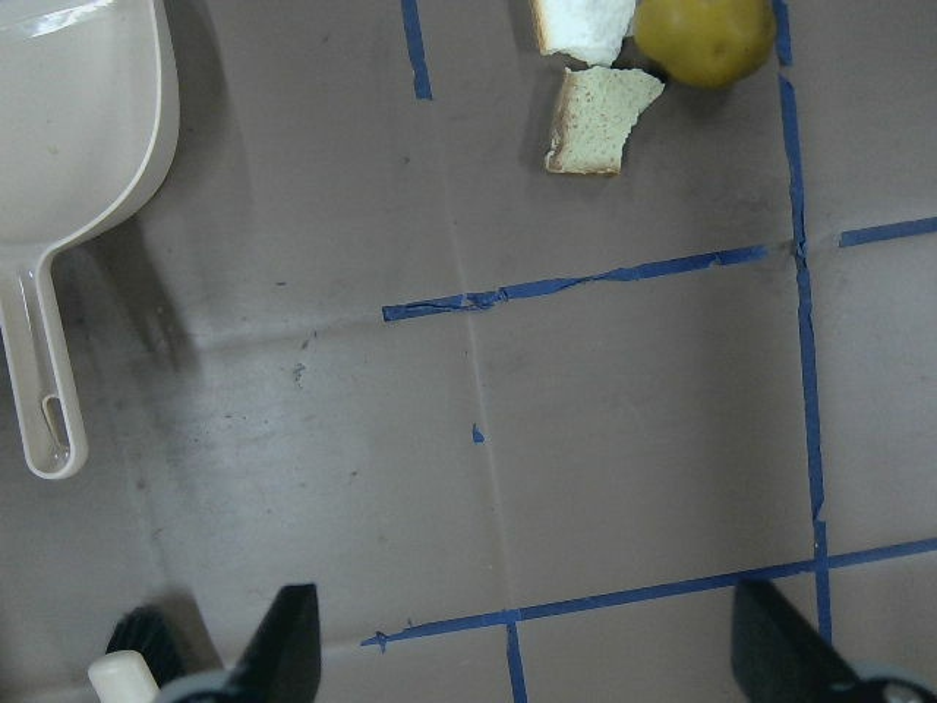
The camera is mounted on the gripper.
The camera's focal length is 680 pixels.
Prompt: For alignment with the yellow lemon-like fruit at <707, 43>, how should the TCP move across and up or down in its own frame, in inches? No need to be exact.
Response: 5 right, 8 up

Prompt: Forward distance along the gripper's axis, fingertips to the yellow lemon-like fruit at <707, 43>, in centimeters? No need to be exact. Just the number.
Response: 26

